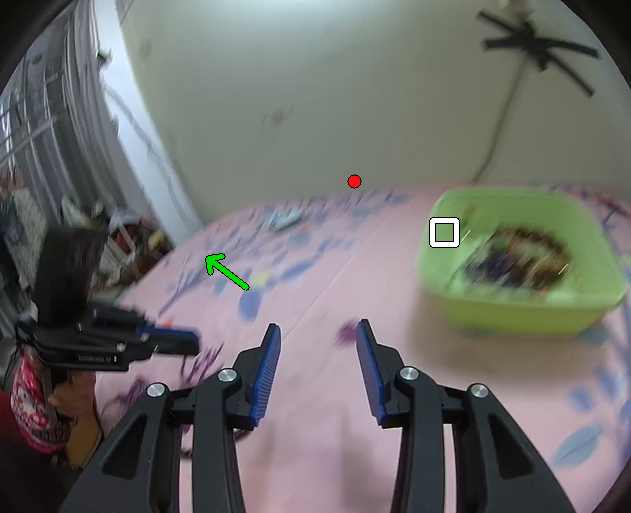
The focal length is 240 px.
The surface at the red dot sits 47 cm from the camera.
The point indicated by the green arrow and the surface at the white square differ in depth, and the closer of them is the surface at the white square.
